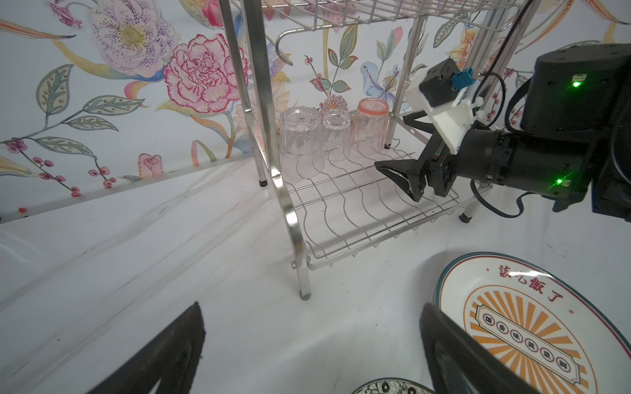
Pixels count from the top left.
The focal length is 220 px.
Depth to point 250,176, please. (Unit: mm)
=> I'd estimate 471 mm.
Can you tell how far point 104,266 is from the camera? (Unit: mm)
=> 333 mm.
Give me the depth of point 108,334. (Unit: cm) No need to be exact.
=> Point 108,334 sits about 27 cm away.
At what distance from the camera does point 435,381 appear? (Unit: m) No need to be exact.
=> Close to 0.08 m.
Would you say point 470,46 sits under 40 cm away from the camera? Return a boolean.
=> False
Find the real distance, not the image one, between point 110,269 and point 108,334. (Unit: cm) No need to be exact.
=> approx 9 cm
